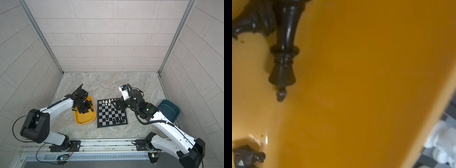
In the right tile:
1. How long would a straight line from the black pawn @ [245, 22] to the spot at pixel [310, 134] be, in centimeters?
5.3 centimeters
2. What is the distance between the camera and the black pawn @ [245, 22], in centimeters?
8.9 centimeters
3. the camera and the spot at pixel [288, 107] more than 5.1 centimeters apart?
Yes
4. Which is the closer of the two, the spot at pixel [440, 92] or the spot at pixel [278, 161]?
The spot at pixel [440, 92]
5. From the camera's point of view, is the spot at pixel [399, 109] more than 10 centimeters away?
No
6. Is the separation between the spot at pixel [338, 2] and the camera under 8 centimeters?
No
7. Tell me how far into the scene the spot at pixel [310, 134] sits, measured from the camera. Give it in centimeters.
10.8 centimeters
8. The spot at pixel [310, 110] is how far from the camera, in centimeters?
11.0 centimeters
